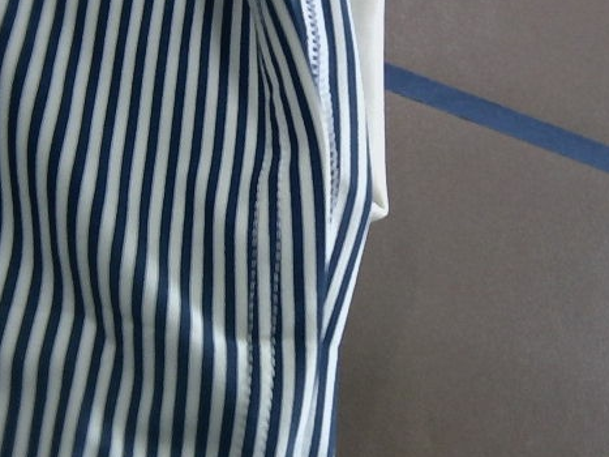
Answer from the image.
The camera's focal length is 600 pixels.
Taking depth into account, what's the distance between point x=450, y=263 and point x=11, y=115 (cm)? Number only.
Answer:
13.9
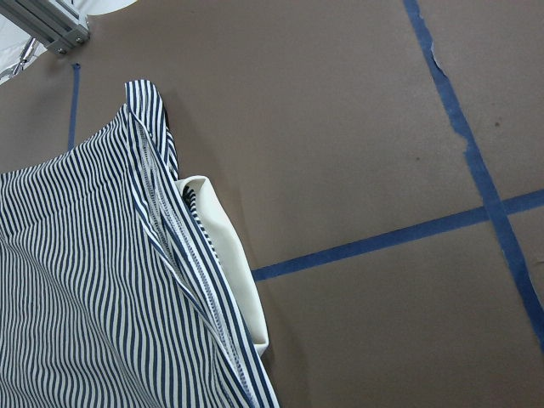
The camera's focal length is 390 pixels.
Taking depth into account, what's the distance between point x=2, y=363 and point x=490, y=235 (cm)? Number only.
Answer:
45.9
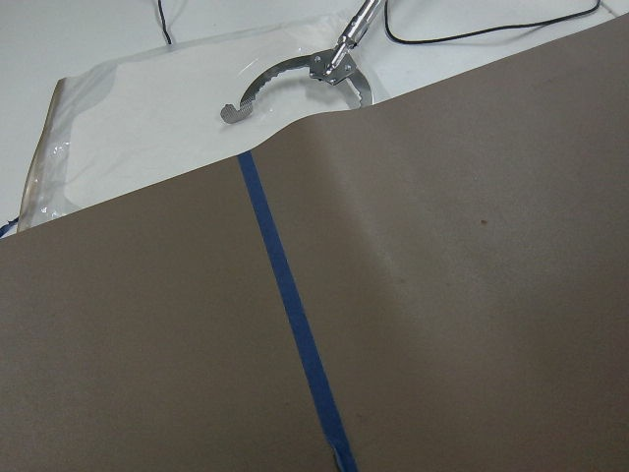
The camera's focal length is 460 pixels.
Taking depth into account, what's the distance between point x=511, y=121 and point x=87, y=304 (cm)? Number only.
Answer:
29.6
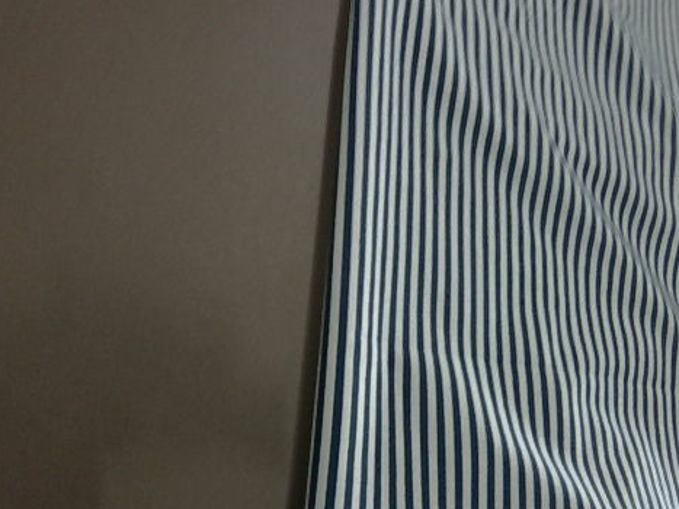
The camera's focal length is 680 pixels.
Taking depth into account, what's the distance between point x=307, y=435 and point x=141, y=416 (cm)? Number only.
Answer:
5.4
